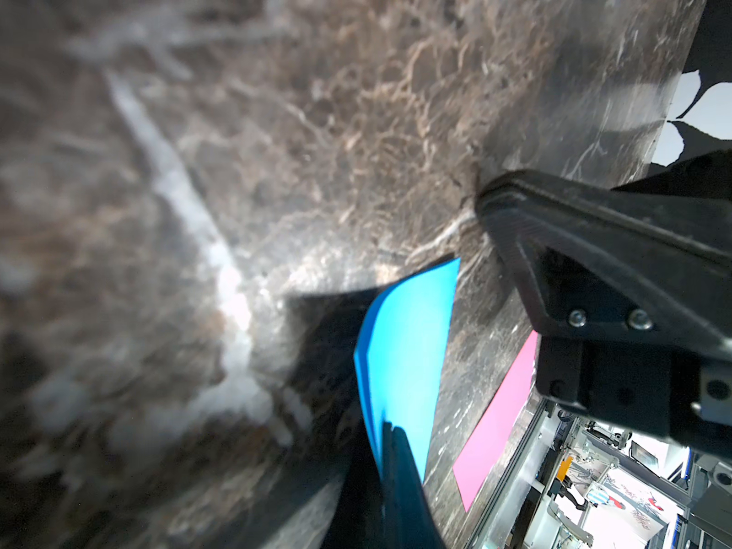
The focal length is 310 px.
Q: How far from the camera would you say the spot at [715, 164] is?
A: Around 9.6 cm.
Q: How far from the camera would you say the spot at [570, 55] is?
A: Around 11.6 cm.
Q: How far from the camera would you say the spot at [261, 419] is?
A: Around 6.6 cm.
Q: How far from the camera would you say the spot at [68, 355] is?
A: Around 4.1 cm.
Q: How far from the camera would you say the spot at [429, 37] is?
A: Around 6.3 cm.
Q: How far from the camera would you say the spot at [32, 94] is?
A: Around 3.1 cm.
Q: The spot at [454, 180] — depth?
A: Somewhere near 8.7 cm.
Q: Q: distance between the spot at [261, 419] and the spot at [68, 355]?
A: Somewhere around 3.5 cm.
